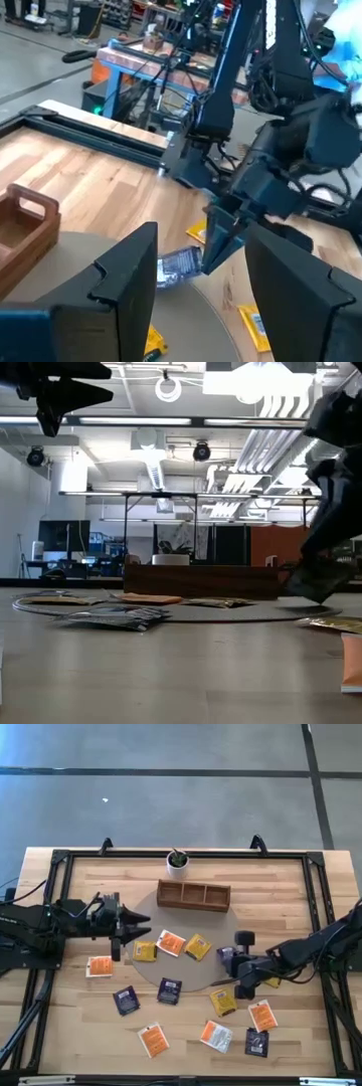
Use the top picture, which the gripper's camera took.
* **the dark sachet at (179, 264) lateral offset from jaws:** 11 mm left
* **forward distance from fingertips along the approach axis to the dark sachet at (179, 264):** 251 mm
